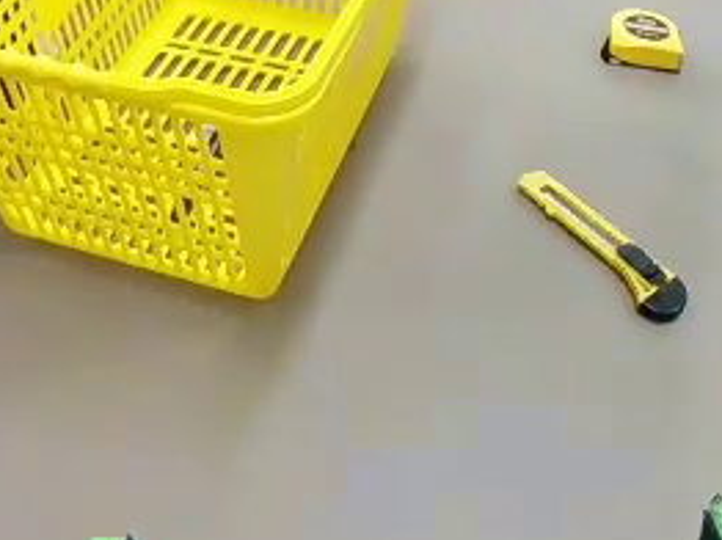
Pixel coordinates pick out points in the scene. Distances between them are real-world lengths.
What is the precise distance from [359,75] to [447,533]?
28.1 centimetres

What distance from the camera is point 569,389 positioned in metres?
0.57

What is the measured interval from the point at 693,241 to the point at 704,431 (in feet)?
0.50

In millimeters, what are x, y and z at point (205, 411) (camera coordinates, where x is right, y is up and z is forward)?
(-88, -80, 553)

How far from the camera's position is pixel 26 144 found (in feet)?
1.73

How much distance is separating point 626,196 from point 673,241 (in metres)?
0.05

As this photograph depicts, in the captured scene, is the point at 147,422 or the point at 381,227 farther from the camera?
the point at 381,227

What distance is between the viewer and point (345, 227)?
646 mm

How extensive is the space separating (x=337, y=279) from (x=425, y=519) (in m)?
0.17

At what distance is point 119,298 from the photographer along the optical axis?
23.68 inches

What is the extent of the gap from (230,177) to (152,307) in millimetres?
139

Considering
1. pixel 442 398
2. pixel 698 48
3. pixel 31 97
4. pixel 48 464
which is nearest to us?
pixel 31 97

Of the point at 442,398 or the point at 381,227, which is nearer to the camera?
the point at 442,398

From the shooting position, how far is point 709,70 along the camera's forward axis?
775 millimetres

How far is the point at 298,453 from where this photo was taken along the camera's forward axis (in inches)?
21.16

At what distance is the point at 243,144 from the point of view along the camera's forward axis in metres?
0.47

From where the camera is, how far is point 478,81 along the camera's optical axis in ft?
2.46

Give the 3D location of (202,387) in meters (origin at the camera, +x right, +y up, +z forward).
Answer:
(-0.091, -0.067, 0.563)

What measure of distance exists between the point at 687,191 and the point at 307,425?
0.33m

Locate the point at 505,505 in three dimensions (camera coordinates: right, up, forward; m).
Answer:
(0.077, -0.127, 0.520)

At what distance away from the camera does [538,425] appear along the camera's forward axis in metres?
0.55

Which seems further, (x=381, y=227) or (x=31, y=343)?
(x=381, y=227)

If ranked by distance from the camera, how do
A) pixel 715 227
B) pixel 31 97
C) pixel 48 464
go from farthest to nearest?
pixel 715 227
pixel 48 464
pixel 31 97
